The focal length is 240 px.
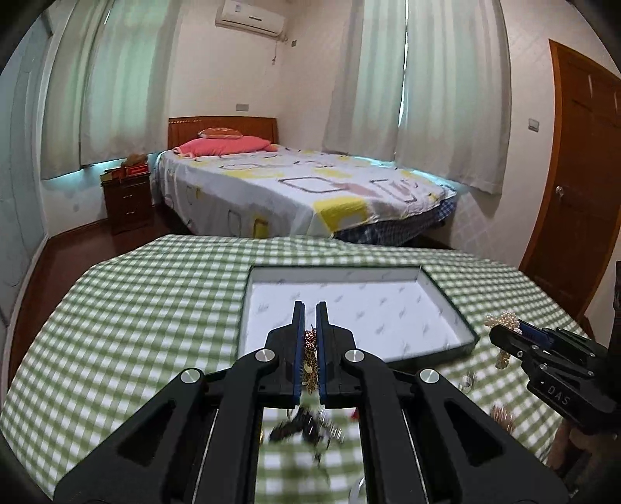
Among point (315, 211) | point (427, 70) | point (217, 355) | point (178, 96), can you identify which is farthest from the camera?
point (178, 96)

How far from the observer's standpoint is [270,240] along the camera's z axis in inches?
22.40

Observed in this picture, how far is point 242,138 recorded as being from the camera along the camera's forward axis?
2.076m

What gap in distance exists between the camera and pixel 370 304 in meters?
0.386

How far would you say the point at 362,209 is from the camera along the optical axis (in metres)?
0.735

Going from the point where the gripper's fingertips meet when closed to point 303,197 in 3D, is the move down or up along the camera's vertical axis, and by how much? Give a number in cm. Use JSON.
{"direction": "up", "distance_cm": 18.9}

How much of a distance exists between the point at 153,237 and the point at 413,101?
7.578 feet

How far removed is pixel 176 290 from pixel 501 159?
187.6cm

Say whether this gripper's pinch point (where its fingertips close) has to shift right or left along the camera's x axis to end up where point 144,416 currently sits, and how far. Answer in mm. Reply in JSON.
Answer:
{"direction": "left", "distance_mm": 48}

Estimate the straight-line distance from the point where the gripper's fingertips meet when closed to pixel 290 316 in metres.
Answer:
0.227

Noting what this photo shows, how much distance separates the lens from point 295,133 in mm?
2564

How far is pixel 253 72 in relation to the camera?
86.75 inches

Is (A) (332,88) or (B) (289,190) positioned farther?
(A) (332,88)

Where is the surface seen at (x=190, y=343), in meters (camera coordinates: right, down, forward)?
(-0.161, 0.125, 0.275)

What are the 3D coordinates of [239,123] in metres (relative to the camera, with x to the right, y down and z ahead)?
(-0.808, -1.435, 2.368)

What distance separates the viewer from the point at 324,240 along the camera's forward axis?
2.006 feet

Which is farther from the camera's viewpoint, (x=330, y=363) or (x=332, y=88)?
(x=332, y=88)

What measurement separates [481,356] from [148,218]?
2.292 metres

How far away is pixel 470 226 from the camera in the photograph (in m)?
1.529

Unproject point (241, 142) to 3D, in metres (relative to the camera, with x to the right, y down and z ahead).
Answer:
(-0.650, -1.015, 2.024)

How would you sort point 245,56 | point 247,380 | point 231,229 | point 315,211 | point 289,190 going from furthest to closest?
point 245,56 > point 231,229 > point 289,190 > point 315,211 > point 247,380

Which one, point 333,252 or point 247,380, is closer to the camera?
point 247,380

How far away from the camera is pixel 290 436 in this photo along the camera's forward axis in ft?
0.604

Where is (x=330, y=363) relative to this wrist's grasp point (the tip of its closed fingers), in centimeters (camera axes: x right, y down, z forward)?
(0.7, 0.5, -5.3)

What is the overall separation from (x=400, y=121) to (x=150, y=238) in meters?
2.216

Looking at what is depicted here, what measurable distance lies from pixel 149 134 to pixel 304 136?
1658 millimetres

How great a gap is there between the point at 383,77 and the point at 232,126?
167.3 centimetres
